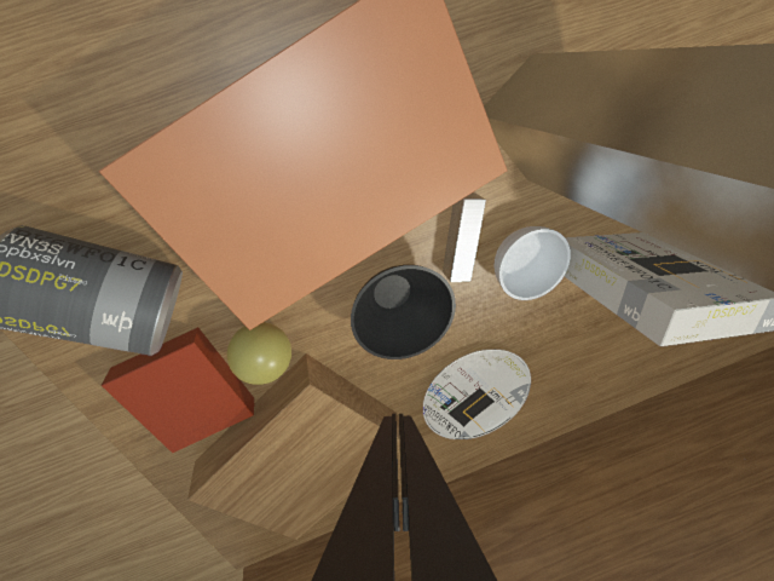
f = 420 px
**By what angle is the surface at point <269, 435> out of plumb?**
89°

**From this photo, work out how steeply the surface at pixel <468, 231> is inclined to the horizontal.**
0°

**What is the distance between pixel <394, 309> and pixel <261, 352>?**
13.8 cm

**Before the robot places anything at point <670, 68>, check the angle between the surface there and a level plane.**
90°

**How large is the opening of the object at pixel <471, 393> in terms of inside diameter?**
13.5 cm

